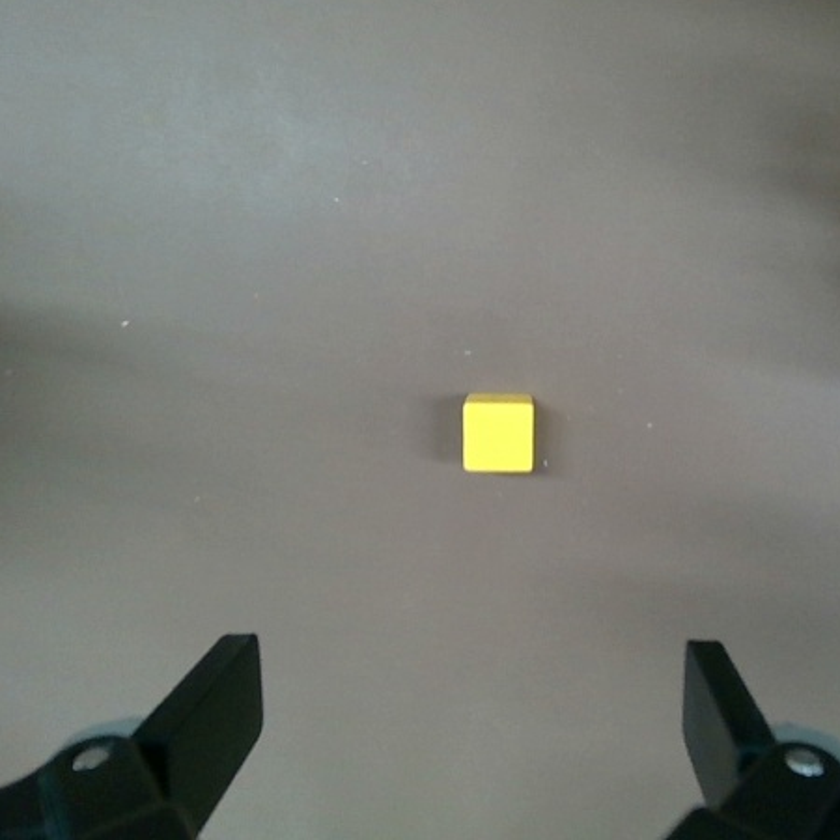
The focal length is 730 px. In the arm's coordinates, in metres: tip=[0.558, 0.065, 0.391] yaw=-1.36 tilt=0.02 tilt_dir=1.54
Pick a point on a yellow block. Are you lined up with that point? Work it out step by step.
Yellow block: at (499, 420)
Spot straight below the gripper: (518, 422)
Gap right in the picture ≈ -0.014 m
Gap up in the picture ≈ 0.001 m
Picture right, in the arm's axes = (cos(yaw), sin(yaw)) = (cos(-1.36), sin(-1.36)) = (0.209, -0.978)
Picture up, in the arm's axes = (-sin(yaw), cos(yaw)) = (0.978, 0.209)
Move = gap right * picture right + gap up * picture up = -0.014 * (0.209, -0.978) + 0.001 * (0.978, 0.209) = (-0.002, 0.014) m
New position = tip + move = (0.558, 0.065) + (-0.002, 0.014) = (0.556, 0.079) m
Length of the move = sqrt((-0.002)^2 + 0.014^2) = 0.014 m
Lined up (within 0.02 m)? 0.014 < 0.02, so yes
